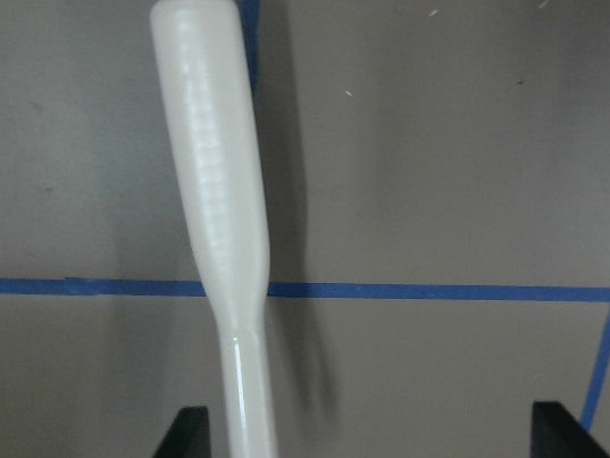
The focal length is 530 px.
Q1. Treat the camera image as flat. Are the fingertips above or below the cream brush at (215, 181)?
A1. In the camera image, the fingertips are below the cream brush at (215, 181).

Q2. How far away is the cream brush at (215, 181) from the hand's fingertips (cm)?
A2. From the fingertips, the distance to the cream brush at (215, 181) comes to 12.9 centimetres.

